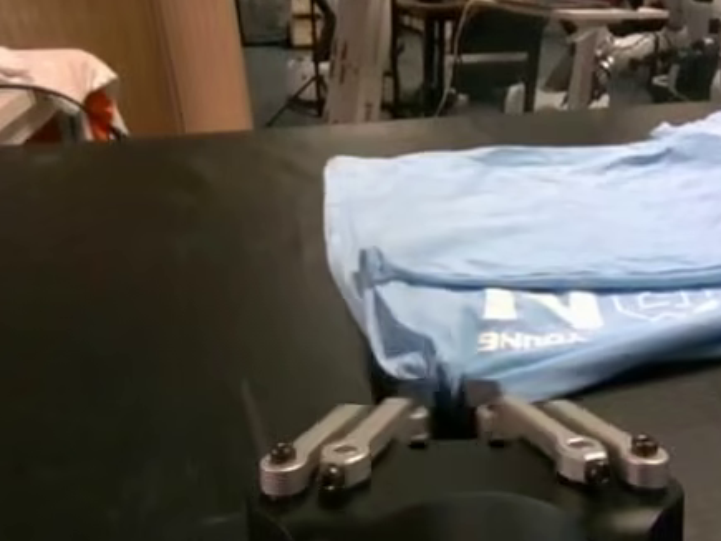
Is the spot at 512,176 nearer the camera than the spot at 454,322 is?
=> nope
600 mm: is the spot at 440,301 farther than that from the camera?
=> nope
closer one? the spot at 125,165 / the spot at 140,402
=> the spot at 140,402
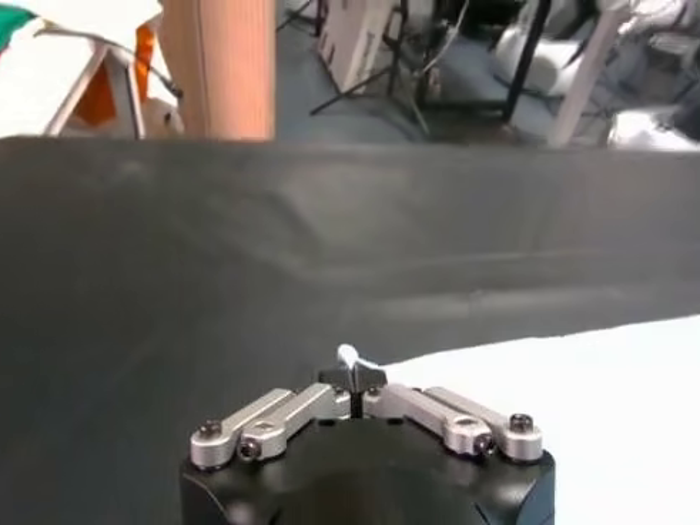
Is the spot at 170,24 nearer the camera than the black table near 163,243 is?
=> nope
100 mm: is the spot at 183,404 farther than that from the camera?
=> yep
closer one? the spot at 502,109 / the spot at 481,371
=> the spot at 481,371
